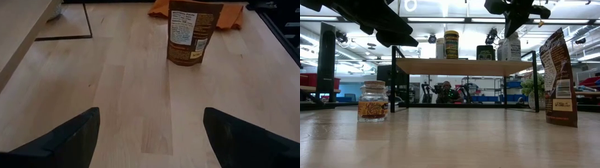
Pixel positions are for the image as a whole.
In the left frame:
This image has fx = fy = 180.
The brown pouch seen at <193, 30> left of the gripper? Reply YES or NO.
NO
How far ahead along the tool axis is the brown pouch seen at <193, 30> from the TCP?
about 21.9 centimetres
